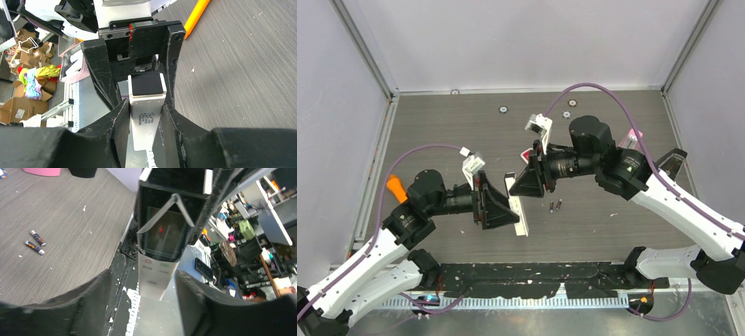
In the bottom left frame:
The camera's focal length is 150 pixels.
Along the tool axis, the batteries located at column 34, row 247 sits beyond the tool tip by 14.2 cm.
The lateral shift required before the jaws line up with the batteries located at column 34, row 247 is 25.1 cm left.
